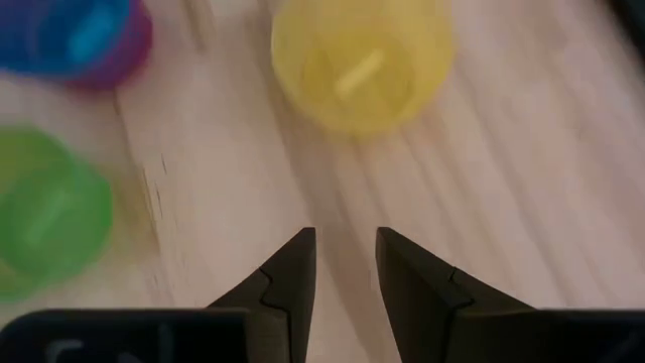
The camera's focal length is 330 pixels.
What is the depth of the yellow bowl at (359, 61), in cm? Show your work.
Real span: about 14.2 cm
Edge pixels: (274, 70), (449, 70)
Span in pixels = 449 - 274 = 175 px
Distance from the camera = focal length * real span / span in pixels = 330 * 14.2 / 175 = 26.8 cm
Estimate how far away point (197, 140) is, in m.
0.259
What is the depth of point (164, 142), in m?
0.261
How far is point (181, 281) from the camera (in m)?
0.239
